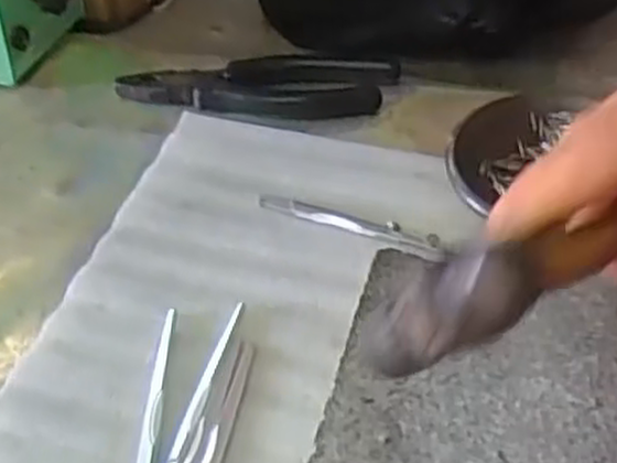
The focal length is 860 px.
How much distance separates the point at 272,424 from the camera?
0.364 metres

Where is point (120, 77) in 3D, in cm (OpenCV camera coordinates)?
(-11.6, -9.5, 53.8)

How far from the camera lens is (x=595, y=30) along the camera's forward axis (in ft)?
1.769

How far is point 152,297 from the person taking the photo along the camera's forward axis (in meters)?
0.420

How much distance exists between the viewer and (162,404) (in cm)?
37.7

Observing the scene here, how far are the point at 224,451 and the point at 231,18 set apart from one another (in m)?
0.371

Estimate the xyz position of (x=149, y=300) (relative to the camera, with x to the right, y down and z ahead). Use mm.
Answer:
(-77, 33, 419)

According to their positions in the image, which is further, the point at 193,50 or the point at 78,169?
the point at 193,50

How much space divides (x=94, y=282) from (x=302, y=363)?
114 mm

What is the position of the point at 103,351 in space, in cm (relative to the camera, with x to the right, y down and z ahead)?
(-9.4, 5.5, 40.1)

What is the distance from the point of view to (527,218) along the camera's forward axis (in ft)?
0.649

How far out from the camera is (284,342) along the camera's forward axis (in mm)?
399

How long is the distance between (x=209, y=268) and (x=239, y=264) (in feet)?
0.049

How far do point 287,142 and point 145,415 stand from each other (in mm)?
183

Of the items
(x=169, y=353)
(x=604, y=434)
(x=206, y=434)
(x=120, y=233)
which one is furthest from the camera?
(x=120, y=233)

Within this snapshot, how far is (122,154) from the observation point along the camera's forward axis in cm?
49.9

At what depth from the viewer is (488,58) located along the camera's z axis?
1.805 ft

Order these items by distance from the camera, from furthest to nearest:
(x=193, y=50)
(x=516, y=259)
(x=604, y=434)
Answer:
(x=193, y=50), (x=604, y=434), (x=516, y=259)

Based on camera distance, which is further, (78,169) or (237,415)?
(78,169)

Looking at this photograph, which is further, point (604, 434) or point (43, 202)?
point (43, 202)

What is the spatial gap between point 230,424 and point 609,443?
0.154m

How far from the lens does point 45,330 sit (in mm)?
411

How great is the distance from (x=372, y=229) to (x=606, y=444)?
0.594 feet
